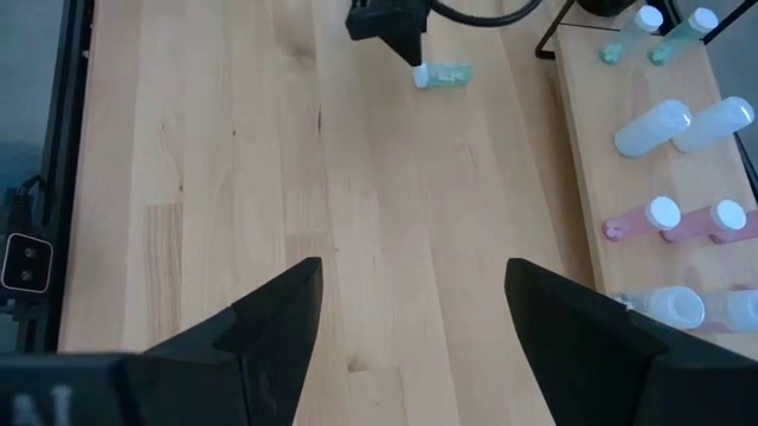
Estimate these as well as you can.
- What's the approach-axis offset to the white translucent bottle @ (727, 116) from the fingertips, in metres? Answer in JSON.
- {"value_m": 0.281}
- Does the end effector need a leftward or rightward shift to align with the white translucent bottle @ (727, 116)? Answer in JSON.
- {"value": "right"}
